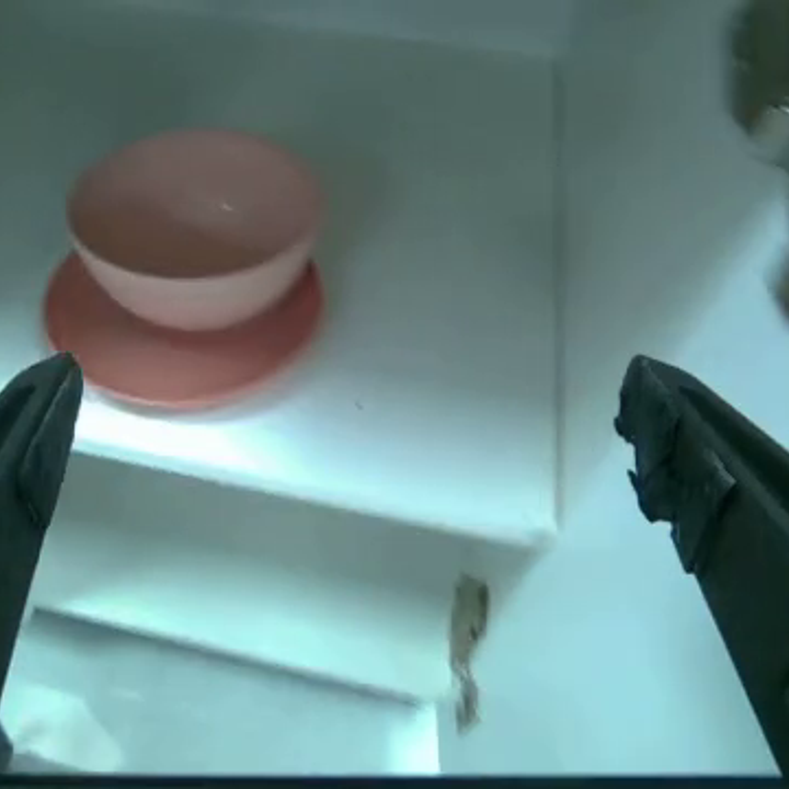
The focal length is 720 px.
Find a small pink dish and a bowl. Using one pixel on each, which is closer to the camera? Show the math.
Small pink dish: pixel (163, 369), depth ≈ 39.7 cm
Bowl: pixel (196, 207), depth ≈ 43.7 cm
Depths: 39.7 < 43.7
Answer: small pink dish
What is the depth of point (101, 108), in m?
0.56
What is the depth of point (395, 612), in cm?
59.8
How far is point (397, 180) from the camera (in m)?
0.52
